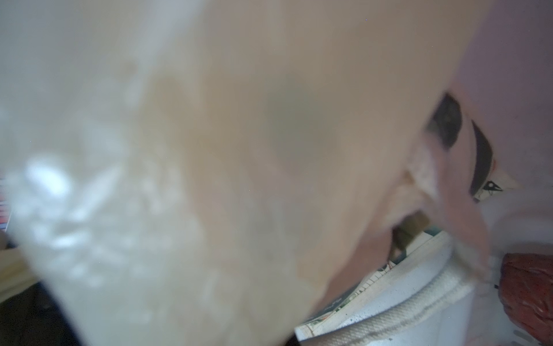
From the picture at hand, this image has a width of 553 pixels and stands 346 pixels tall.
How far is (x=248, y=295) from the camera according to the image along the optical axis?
4.42 inches

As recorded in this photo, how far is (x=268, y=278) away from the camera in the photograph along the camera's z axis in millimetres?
87

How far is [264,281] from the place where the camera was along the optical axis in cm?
8.5

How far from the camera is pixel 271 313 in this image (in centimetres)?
6.7

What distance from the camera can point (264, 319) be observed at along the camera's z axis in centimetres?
8.2

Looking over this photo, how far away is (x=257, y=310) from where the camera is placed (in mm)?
69
